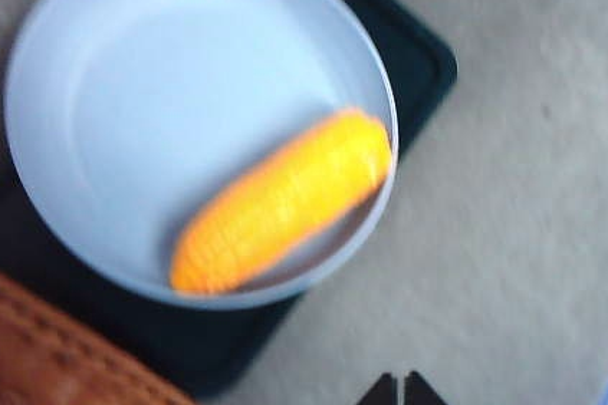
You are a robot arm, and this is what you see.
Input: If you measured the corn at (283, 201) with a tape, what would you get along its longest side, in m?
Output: I'd guess 0.143 meters.
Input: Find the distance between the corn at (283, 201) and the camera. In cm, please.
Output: Roughly 34.2 centimeters from the viewpoint.
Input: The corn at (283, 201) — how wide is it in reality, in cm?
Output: I'd estimate 4.9 centimeters.
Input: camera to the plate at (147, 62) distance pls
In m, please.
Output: Roughly 0.379 meters.
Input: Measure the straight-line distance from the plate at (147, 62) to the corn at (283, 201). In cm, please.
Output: Straight line: 12.4 centimeters.
